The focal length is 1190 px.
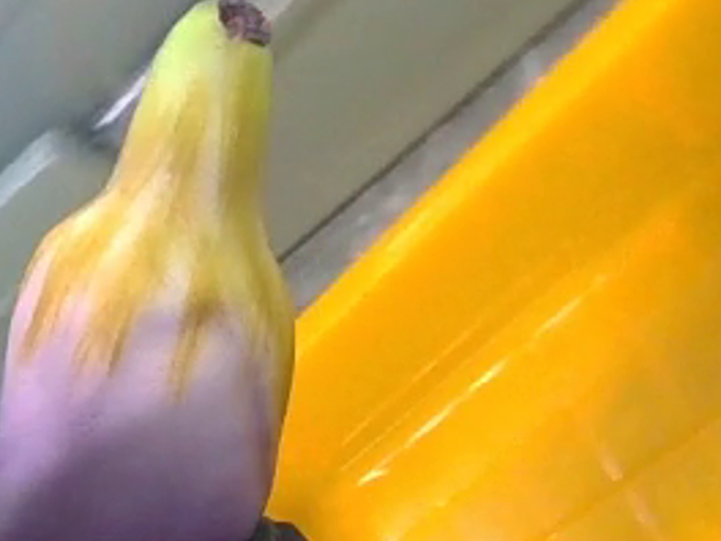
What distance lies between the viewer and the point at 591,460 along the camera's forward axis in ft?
1.14

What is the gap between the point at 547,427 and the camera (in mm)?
359

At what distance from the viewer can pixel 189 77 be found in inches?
4.92

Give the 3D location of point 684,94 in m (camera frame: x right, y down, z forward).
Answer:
(0.080, -0.044, 0.325)

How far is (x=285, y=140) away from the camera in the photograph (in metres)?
0.37

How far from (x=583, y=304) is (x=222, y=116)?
251mm

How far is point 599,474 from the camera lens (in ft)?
1.14

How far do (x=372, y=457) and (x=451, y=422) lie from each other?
0.03 m

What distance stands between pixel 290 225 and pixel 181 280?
29.4cm

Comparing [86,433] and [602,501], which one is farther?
[602,501]

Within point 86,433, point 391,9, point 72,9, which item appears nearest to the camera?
point 86,433

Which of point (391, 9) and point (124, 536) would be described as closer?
point (124, 536)

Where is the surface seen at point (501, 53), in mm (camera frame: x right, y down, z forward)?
(41, -66, 386)

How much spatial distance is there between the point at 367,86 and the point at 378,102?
1.2cm

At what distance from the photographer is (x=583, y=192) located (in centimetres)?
33.8

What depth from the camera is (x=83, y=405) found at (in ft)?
0.39

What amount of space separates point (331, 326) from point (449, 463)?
67mm

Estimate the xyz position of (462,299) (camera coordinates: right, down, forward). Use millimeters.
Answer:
(28, 9, 352)

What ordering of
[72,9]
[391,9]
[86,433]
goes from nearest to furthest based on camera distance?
[86,433], [72,9], [391,9]

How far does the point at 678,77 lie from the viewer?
319 mm

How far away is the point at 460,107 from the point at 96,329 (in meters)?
0.30

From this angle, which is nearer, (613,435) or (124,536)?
(124,536)

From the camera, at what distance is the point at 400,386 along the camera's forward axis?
1.222 feet
